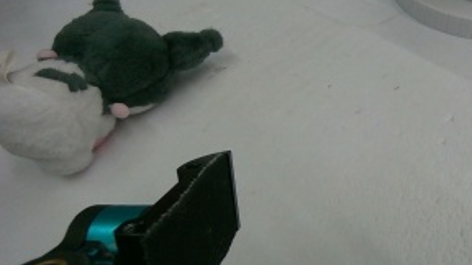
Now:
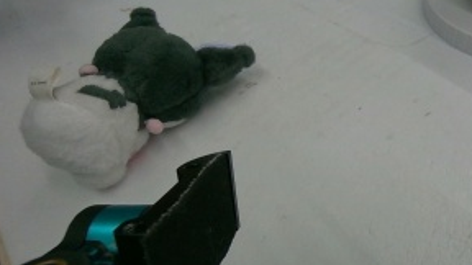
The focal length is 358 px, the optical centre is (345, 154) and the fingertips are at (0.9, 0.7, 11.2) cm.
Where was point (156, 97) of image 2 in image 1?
[119, 81]
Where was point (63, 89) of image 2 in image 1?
[19, 73]
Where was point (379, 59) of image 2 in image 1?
[348, 39]
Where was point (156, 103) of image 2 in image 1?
[120, 87]
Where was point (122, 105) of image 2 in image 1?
[82, 88]
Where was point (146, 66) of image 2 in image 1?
[107, 49]
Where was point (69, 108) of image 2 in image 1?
[26, 92]
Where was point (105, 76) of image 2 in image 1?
[64, 60]
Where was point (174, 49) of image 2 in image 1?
[136, 33]
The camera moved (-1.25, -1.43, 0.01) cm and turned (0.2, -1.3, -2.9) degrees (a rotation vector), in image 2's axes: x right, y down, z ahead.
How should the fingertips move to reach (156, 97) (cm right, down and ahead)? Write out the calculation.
Same point in image 1: (119, 81)
Lens distortion: small
With the camera's turn undone = (119, 81) rotated by (-0.2, 1.3, 2.9) degrees = (134, 72)
Disparity in y = 72 − 97 = -25 px
Pixels from centre = 72 − 154 = -82 px
Depth = (focal length × move down − pixels from centre × move ahead) / disparity = (358 × (-1.43) − (-82) × 0.01) / (-25) = (-511.94 − (-0.82)) / (-25) = -511.12 / (-25) = 20.4 cm
Right of the camera = (x − centre x) × depth / focal length = (156 − 345) × 20.4 / 358 = -10.8 cm
Down from the camera = (y − centre y) × depth / focal length = (97 − 154) × 20.4 / 358 = -3.2 cm
Offset = (right, down, depth) − fingertips = (-10.8, -3.2, 20.4) − (0.9, 0.7, 11.2) = (-11.7, -3.9, 9.2) cm
Between the fingers? no
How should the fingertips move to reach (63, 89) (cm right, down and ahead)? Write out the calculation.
Same point in image 1: (19, 73)
Lens distortion: small
With the camera's turn undone = (19, 73) rotated by (-0.2, 1.3, 2.9) degrees = (38, 60)
Disparity in y = 60 − 89 = -29 px
Pixels from centre = 60 − 154 = -94 px
Depth = (focal length × move down − pixels from centre × move ahead) / disparity = (358 × (-1.43) − (-94) × 0.01) / (-29) = (-511.94 − (-0.94)) / (-29) = -511 / (-29) = 17.6 cm
Right of the camera ≈ -14.1 cm
Down from the camera ≈ -3.3 cm
Offset = (right, down, depth) − fingertips = (-14.1, -3.3, 17.6) − (0.9, 0.7, 11.2) = (-15.0, -4.0, 6.4) cm
Between the fingers? no
